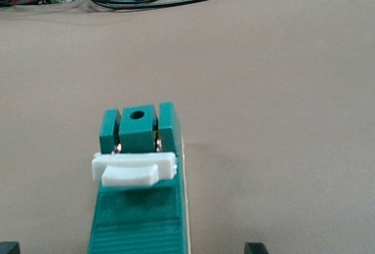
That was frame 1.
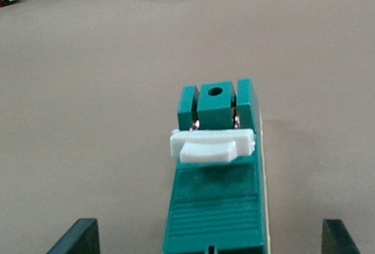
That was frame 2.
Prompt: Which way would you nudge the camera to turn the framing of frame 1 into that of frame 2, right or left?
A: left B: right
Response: A: left

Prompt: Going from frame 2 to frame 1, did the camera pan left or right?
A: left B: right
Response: B: right

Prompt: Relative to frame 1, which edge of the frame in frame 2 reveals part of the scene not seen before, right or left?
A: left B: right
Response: A: left

